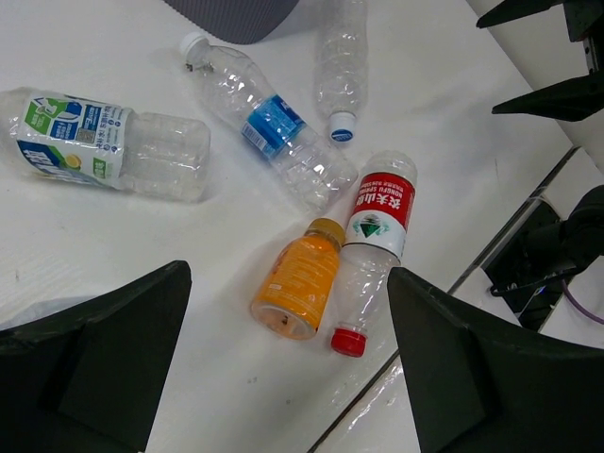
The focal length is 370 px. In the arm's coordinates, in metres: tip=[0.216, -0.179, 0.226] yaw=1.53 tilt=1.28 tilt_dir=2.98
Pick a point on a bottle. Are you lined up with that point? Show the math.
Bottle: pixel (58, 136)
Going straight down, the gripper lands at: (203, 328)
Offset right in the image ≈ -0.132 m
Offset up in the image ≈ 0.125 m
Image right, in the arm's axes = (cos(yaw), sin(yaw)) = (cos(1.53), sin(1.53)) = (0.041, 0.999)
Image up, in the arm's axes = (-sin(yaw), cos(yaw)) = (-0.999, 0.041)
Move = offset right * image right + offset up * image up = -0.132 * (0.041, 0.999) + 0.125 * (-0.999, 0.041) = (-0.130, -0.127) m
Goal = tip + move = (0.216, -0.179) + (-0.130, -0.127) = (0.086, -0.306) m
Length of the move = sqrt((-0.130)^2 + (-0.127)^2) = 0.182 m
Lined up (within 0.02 m)? 0.182 >= 0.02, so no
